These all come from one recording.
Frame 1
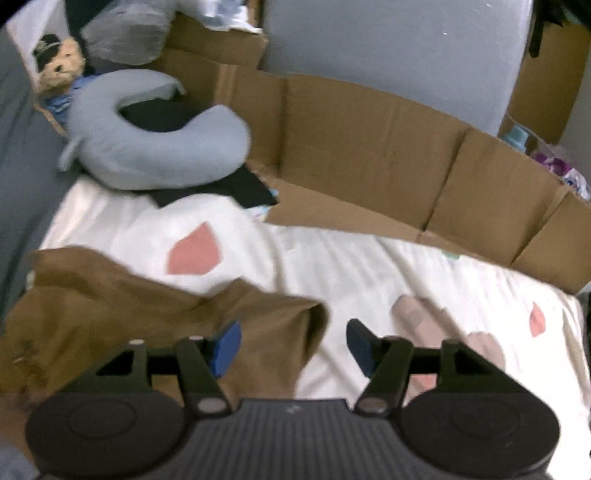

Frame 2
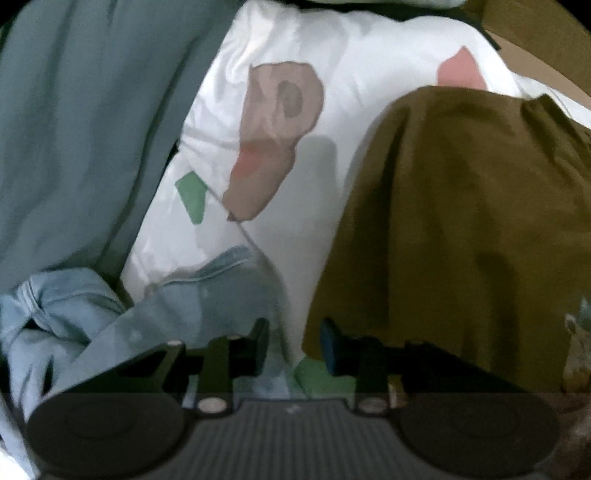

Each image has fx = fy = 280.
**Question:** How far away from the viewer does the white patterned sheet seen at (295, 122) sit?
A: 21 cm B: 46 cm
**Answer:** A

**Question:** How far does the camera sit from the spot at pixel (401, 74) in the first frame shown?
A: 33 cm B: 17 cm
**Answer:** A

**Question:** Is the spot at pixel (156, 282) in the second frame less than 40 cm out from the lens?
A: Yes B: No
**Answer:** A

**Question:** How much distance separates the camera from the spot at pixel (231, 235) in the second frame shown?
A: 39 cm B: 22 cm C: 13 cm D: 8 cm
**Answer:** B

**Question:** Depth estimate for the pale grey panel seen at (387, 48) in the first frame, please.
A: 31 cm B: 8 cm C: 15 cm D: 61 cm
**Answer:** A

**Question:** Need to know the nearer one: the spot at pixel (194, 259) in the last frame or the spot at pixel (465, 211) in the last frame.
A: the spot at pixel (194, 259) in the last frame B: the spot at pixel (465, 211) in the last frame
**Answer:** B

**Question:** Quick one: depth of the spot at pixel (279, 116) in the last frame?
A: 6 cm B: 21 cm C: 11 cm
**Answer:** B

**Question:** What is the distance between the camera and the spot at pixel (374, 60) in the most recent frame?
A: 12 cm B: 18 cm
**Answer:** B

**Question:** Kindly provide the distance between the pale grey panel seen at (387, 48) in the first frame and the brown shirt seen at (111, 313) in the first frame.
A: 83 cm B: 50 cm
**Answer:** B

